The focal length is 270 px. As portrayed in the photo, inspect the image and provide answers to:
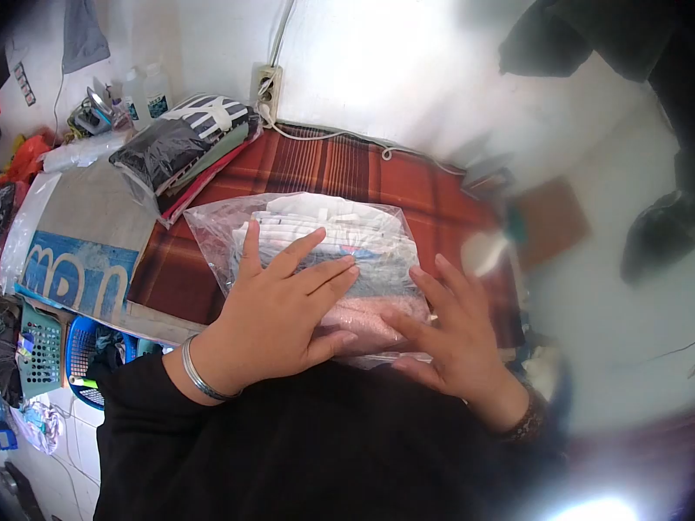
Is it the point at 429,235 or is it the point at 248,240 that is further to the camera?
the point at 429,235

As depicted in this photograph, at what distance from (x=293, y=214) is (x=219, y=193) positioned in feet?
1.236

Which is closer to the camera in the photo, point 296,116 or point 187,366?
point 187,366

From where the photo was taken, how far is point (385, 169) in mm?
746

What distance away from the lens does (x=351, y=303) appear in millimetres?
263

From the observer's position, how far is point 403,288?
273 millimetres

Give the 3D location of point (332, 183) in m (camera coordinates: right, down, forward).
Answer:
(-0.038, -0.201, 0.680)

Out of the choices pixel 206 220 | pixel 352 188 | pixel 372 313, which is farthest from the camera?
pixel 352 188

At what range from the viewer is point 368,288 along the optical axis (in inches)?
10.73

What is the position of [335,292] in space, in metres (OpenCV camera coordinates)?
(-0.011, 0.030, 0.246)

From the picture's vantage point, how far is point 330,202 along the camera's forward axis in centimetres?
32.7

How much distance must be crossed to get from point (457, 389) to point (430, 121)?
0.751 metres

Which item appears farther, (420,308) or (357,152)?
(357,152)

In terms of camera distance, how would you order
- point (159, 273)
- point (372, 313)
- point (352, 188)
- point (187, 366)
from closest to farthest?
point (187, 366) → point (372, 313) → point (159, 273) → point (352, 188)

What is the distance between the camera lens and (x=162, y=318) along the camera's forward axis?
0.452 metres

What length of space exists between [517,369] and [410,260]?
0.535 meters

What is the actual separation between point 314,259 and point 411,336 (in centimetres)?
12.3

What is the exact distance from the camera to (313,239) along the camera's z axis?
0.826ft

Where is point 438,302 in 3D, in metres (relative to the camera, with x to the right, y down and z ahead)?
(0.085, 0.039, 0.239)

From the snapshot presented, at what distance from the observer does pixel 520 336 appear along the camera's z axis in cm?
62.9

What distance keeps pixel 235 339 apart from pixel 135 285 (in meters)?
0.468

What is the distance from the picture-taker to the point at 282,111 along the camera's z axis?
28.12 inches

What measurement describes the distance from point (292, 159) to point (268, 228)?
0.473m
